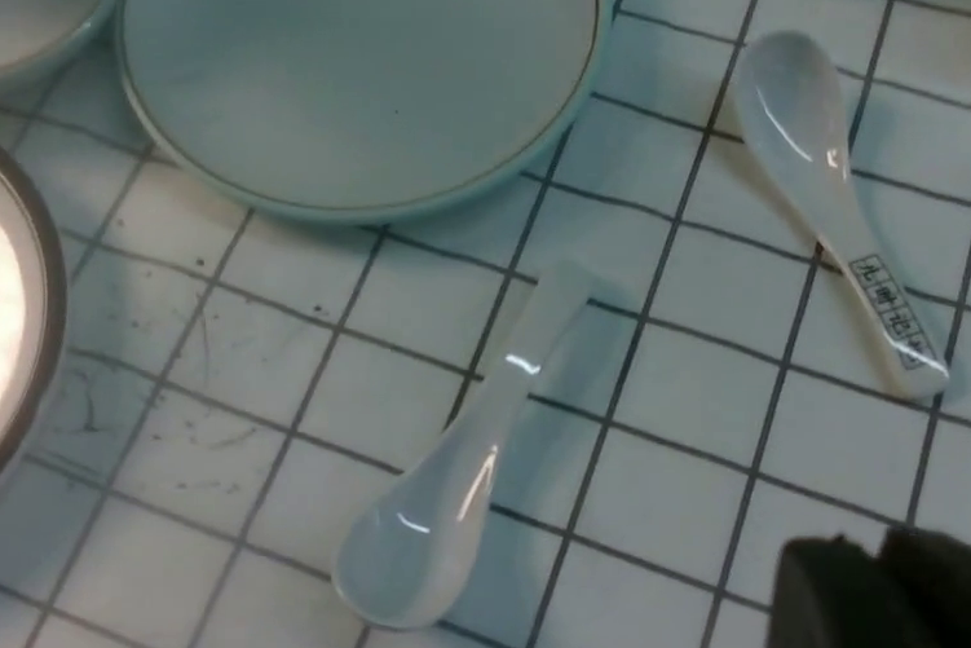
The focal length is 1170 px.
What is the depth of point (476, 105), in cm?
42.8
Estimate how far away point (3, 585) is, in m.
0.372
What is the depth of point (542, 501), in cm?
37.6
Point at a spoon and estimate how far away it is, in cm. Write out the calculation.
Location: (463, 464)
Edge pixels: (372, 623), (563, 265)
Apparent span = sqrt((563 - 372)**2 + (623 - 265)**2) = 406 px
Actual span ~ 13.6 cm
Depth = focal length * actual span / apparent span = 1170 * 13.6 / 406 = 39.2 cm
